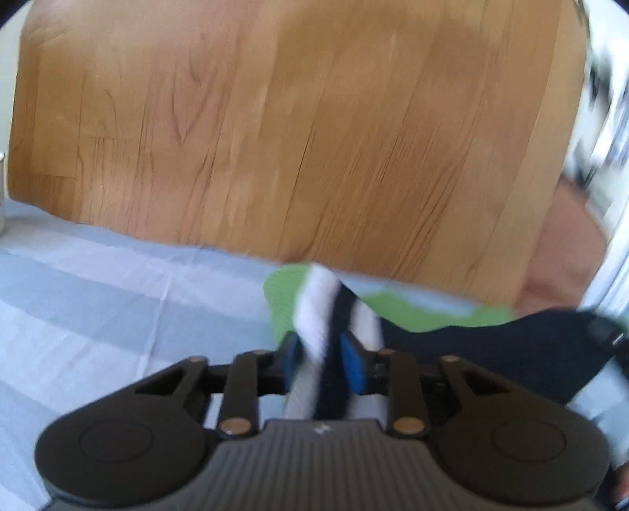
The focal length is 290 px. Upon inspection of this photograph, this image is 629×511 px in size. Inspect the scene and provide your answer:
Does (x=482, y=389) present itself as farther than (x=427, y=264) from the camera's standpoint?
No

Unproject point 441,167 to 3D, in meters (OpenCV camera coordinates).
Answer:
(0.130, -0.113, 0.286)

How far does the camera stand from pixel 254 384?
0.078 m

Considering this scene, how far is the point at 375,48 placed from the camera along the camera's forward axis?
217mm

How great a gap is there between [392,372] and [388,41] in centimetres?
28.7

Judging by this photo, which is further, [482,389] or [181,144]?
[181,144]

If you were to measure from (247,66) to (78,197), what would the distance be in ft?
0.757

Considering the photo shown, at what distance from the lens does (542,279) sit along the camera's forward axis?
373 millimetres

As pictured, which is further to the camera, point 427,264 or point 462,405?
point 427,264

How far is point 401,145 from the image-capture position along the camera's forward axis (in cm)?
27.1

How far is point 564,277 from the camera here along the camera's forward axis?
0.387 meters

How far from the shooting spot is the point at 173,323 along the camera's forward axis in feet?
0.561

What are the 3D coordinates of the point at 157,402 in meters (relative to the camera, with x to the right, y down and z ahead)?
(-0.043, 0.034, 0.062)

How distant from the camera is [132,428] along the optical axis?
50mm

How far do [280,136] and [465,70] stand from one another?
21.3cm

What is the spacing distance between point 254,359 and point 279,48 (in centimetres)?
25.9

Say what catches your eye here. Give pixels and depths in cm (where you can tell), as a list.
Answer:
- white-and-navy striped band (318, 314)
- wooden floor (274, 117): 24.4 cm
- pale blue striped sheet (98, 307): 15.3 cm

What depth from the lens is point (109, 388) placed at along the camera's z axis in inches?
4.41
